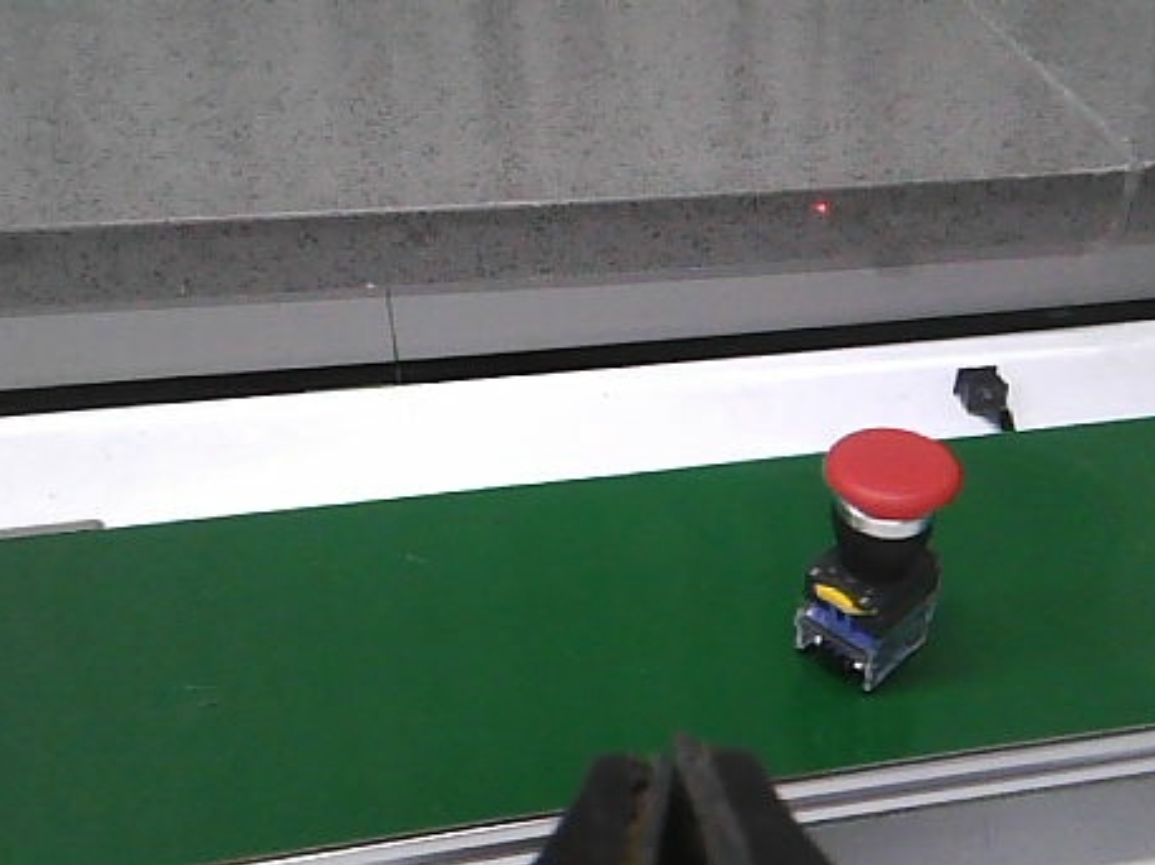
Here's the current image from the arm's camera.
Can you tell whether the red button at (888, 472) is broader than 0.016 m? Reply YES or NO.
YES
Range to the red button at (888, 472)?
Approximately 339 mm.
